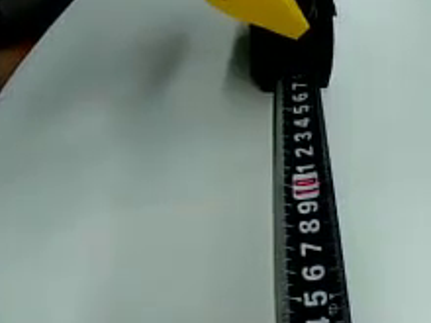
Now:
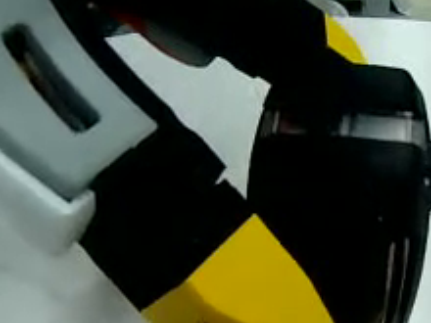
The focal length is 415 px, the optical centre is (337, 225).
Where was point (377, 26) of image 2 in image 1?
out of view
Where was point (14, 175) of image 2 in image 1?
out of view
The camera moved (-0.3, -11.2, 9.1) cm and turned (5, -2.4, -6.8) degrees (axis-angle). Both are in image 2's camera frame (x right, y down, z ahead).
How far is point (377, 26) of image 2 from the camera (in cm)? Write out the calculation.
In image 1: out of view, so can't triangulate
Estimated depth ≈ 31.0 cm
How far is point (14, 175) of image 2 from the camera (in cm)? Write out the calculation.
In image 1: out of view, so can't triangulate
Estimated depth ≈ 4.8 cm
